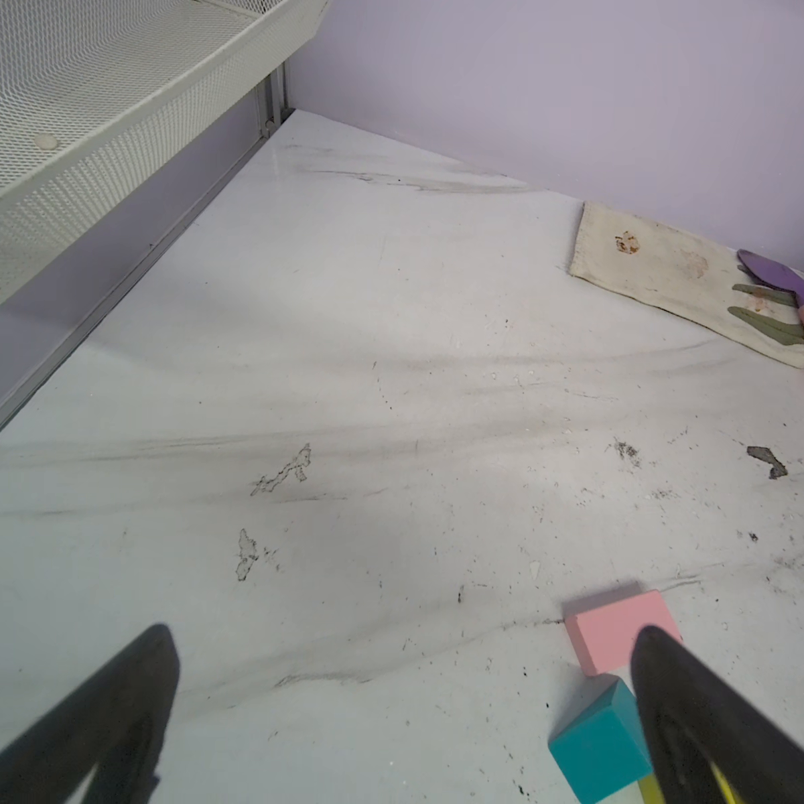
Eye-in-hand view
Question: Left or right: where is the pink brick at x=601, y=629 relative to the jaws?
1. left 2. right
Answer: 2. right

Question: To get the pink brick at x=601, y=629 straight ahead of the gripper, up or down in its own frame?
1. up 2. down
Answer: 2. down

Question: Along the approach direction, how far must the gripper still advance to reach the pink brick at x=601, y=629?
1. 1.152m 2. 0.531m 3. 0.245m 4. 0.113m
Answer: 4. 0.113m

